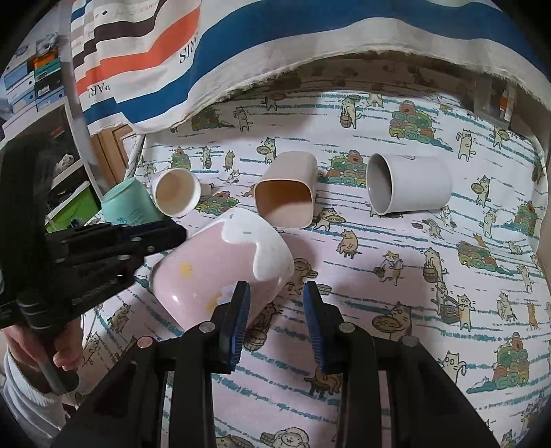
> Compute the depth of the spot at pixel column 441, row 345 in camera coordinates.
roughly 119 mm
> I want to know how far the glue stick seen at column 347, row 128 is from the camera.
no glue stick in this image
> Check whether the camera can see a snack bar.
no
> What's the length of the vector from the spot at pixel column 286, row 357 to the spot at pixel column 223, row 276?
roughly 83 mm
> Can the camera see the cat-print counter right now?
yes
